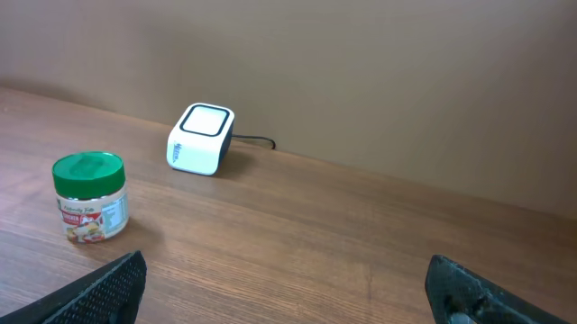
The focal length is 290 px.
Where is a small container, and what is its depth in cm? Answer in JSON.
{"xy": [88, 176], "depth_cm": 29.5}
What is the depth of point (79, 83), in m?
0.672
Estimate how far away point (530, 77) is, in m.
0.501
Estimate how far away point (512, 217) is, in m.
0.552
